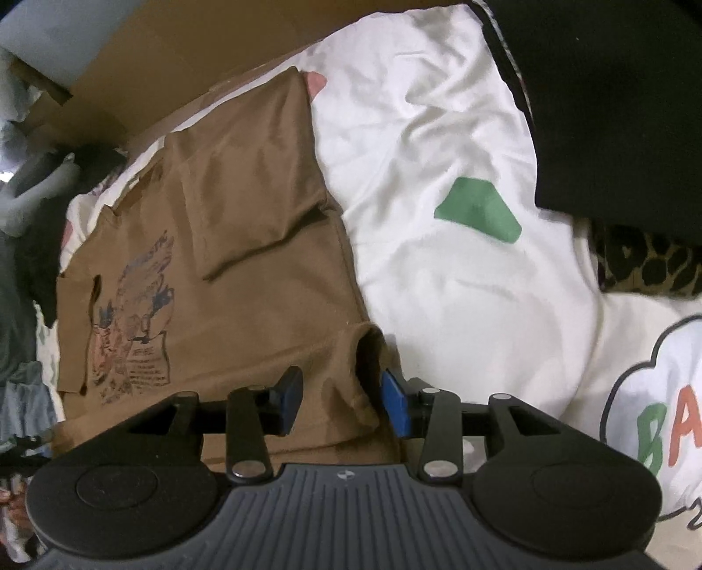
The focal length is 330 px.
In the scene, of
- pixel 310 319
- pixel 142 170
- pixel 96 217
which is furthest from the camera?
pixel 96 217

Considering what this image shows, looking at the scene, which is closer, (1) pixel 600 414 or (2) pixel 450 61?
(1) pixel 600 414

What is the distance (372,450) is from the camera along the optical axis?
0.151 metres

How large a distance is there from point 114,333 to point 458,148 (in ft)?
1.351

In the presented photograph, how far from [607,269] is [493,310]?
0.232 ft

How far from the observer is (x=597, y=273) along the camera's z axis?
14.0cm

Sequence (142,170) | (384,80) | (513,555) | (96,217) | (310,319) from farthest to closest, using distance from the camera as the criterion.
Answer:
1. (96,217)
2. (142,170)
3. (384,80)
4. (310,319)
5. (513,555)

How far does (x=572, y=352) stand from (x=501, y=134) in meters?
0.149

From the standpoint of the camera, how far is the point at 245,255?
251mm

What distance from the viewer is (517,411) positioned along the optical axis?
0.266 feet

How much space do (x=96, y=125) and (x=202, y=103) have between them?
360mm

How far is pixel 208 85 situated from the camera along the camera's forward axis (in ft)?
1.466

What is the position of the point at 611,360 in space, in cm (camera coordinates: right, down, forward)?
(14.3, 3.4, 13.2)

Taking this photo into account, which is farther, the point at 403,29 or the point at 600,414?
the point at 403,29

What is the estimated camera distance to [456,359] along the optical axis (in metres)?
0.172

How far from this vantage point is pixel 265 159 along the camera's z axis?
0.889 ft

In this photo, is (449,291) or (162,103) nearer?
(449,291)

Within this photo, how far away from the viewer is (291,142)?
26.0 cm

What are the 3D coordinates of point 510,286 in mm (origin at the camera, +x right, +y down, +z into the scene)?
(90, -7, 166)

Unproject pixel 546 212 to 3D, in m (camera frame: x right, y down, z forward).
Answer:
(0.112, -0.048, 0.155)

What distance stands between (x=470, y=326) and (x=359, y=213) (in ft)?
0.347

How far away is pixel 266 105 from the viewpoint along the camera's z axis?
295 millimetres

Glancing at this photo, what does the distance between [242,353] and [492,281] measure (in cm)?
17.4
